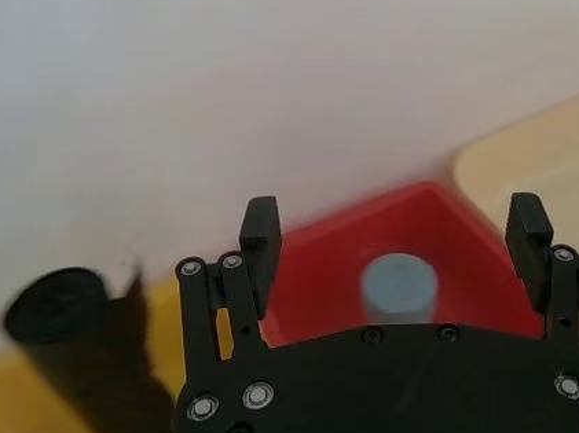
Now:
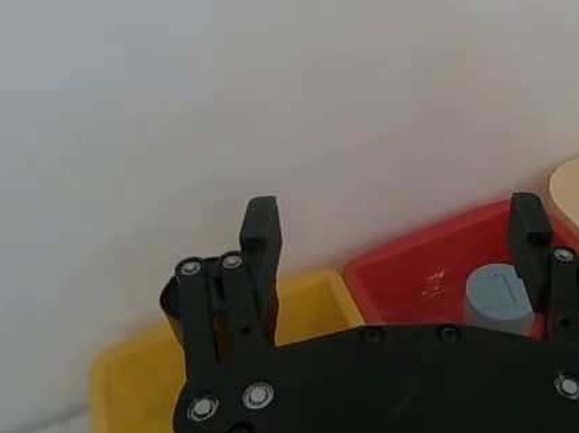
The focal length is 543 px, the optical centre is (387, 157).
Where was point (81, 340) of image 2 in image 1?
out of view
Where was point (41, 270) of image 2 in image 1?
out of view
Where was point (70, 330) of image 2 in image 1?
out of view
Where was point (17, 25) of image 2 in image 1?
out of view
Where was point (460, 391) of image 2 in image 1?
on the gripper
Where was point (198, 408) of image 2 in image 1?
on the gripper
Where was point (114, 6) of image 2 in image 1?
out of view
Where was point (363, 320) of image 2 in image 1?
hidden
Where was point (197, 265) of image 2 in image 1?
on the gripper
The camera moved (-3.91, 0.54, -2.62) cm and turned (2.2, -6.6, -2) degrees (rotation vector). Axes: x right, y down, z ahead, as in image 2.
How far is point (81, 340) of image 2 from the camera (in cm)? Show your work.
Same point in image 1: out of view, so can't triangulate
Depth by eye ≈ 37.9 cm
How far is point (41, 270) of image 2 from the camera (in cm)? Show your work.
Same point in image 1: out of view, so can't triangulate
Depth by eye ≈ 33.8 cm
